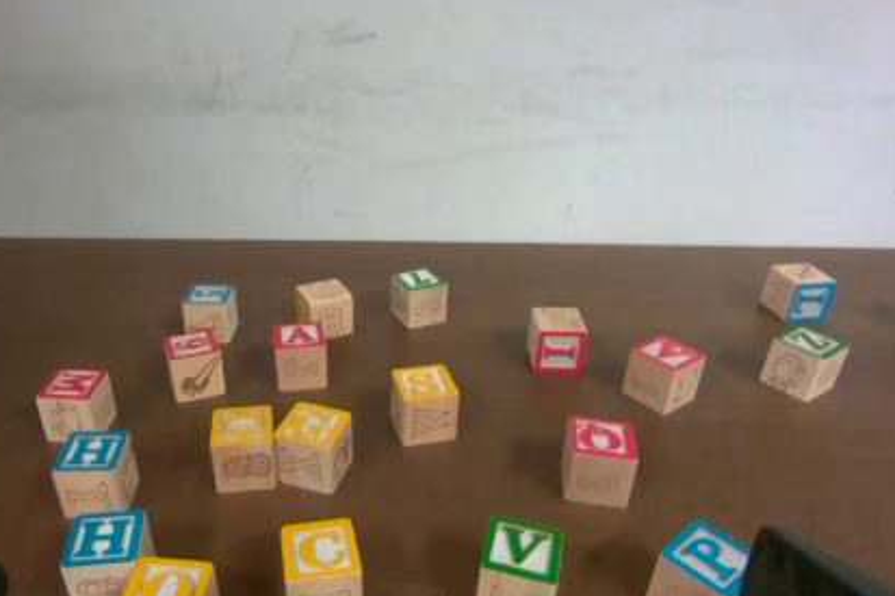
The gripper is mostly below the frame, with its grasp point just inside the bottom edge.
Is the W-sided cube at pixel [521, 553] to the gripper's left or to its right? Right
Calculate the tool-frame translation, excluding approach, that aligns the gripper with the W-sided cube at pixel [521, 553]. Right 67 millimeters, down 129 millimeters
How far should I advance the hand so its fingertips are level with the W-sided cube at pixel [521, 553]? 143 millimeters
